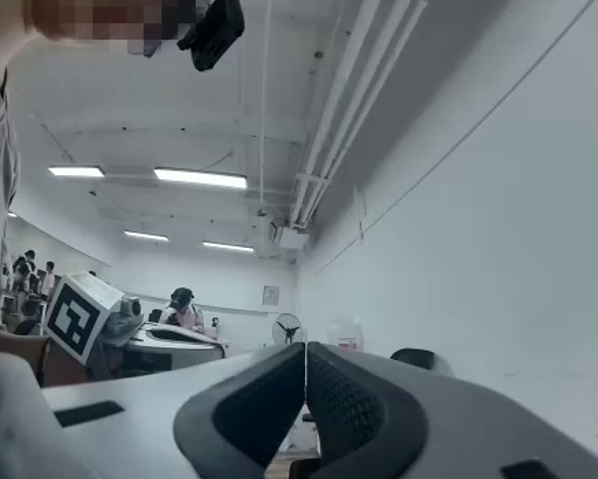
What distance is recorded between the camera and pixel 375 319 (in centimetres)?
153.5

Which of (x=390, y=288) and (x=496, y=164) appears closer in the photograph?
(x=496, y=164)

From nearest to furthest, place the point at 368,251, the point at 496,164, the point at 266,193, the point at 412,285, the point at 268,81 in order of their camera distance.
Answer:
the point at 496,164
the point at 412,285
the point at 368,251
the point at 268,81
the point at 266,193

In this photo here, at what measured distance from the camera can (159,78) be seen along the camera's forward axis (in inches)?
76.14

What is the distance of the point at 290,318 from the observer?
416.5cm

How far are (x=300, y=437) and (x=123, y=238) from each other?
6748 mm

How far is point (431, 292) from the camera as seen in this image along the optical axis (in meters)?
0.99

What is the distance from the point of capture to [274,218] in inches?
157.85

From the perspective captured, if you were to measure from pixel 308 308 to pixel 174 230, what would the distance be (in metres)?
4.06

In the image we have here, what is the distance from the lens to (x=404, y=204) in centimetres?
136.7

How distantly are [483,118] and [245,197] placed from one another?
373.7cm

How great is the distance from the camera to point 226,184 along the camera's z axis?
2489 millimetres

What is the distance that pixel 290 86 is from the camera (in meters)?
2.17

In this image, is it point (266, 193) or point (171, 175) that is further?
point (266, 193)

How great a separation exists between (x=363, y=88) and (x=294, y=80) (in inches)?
50.96

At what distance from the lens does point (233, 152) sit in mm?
3016

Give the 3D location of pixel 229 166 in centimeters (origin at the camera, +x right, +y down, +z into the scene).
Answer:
(-115.9, -121.3, 327.1)

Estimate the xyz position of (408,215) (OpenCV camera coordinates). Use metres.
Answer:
(0.747, -0.168, 1.307)

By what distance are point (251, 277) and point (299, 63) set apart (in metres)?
4.91

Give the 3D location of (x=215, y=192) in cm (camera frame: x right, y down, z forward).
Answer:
(-160.3, -90.9, 381.2)

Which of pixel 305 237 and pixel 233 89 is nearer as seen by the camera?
pixel 233 89

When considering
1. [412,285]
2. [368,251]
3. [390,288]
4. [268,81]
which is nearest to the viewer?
[412,285]

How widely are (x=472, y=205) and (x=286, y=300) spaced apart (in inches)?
204.98
